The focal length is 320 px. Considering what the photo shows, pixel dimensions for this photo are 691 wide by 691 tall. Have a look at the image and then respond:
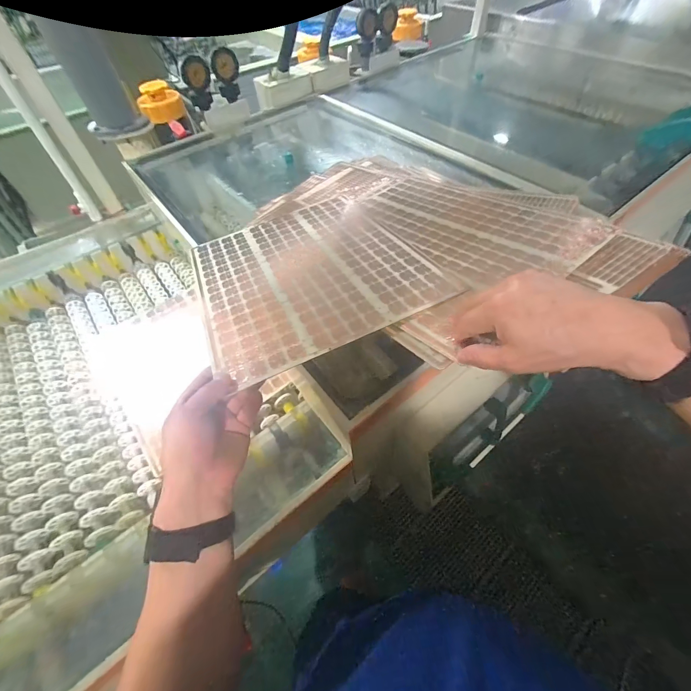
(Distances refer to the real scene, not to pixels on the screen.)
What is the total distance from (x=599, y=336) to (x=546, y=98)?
150.2cm

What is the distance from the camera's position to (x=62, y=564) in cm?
49.1

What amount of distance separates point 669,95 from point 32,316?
1903 mm

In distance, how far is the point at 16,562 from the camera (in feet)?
1.62

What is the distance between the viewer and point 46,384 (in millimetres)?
667

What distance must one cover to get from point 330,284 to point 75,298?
0.76m

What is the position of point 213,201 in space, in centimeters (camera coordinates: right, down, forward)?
(-38.4, -41.7, 91.9)

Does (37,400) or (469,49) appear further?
(469,49)

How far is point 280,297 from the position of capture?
459 mm

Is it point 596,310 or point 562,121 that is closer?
point 596,310

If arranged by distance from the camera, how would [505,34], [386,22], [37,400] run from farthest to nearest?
[505,34] → [386,22] → [37,400]

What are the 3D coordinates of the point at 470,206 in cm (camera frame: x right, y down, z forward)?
(21.9, -24.4, 55.3)

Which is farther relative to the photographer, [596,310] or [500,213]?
[500,213]

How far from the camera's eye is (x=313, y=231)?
0.58m

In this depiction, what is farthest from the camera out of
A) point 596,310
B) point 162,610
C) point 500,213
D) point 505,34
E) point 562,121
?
point 505,34

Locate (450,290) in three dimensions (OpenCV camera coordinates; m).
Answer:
(0.138, -0.072, 0.415)

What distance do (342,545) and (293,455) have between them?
10.26 inches

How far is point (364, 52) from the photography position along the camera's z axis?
1.06 meters

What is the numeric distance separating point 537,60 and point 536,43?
53mm

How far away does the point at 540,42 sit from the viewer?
1149 mm

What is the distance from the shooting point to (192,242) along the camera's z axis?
63.1 centimetres

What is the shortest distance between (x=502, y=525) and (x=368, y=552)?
290mm

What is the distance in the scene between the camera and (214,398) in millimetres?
333
